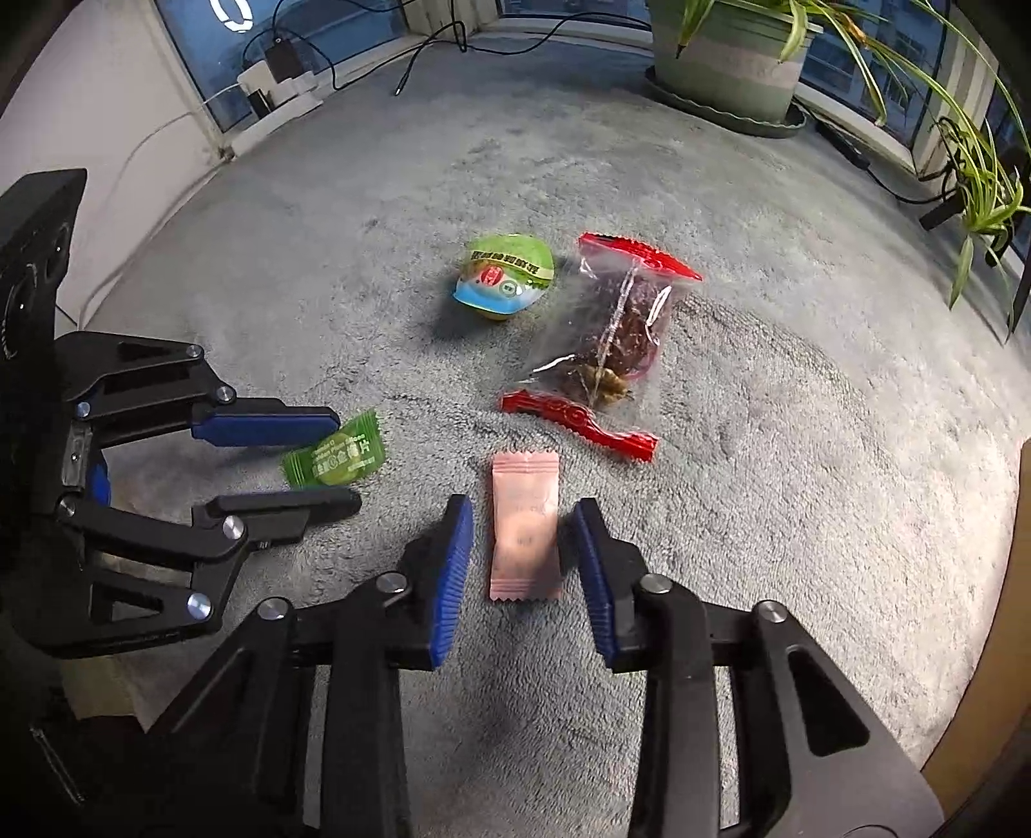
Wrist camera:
### will need to grip the pink packet near [524, 568], how wide is it
Roughly is fine. Reply in plain English.
2cm, roughly.

### How far off is the red snack packet near [592, 376] from whoever took this picture? Roughly is fine. Reply in plain English.
13cm from the camera.

